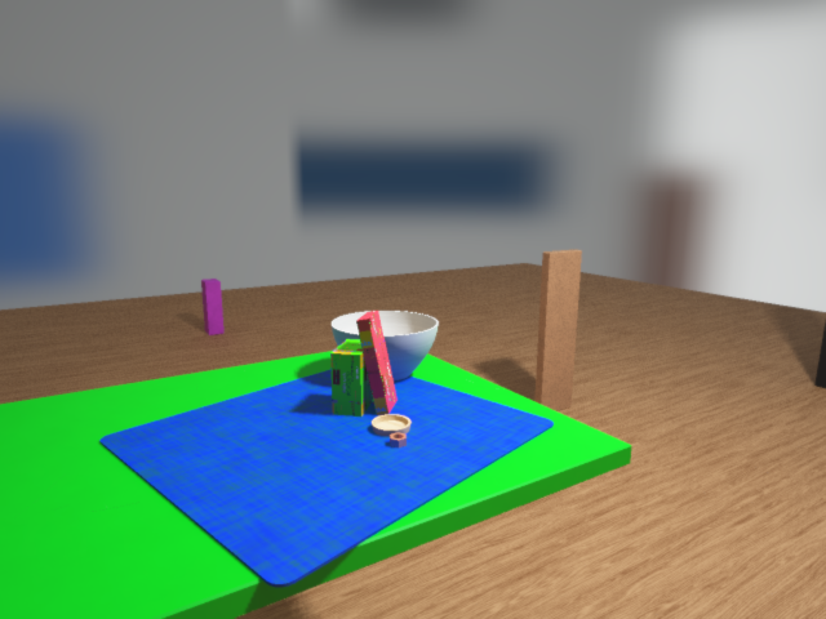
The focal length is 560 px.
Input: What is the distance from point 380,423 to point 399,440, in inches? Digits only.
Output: 3
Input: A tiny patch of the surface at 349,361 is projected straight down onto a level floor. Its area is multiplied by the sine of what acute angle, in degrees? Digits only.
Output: 1
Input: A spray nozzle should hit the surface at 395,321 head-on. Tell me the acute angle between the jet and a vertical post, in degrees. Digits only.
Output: 75
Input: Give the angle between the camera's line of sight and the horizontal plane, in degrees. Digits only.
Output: 12
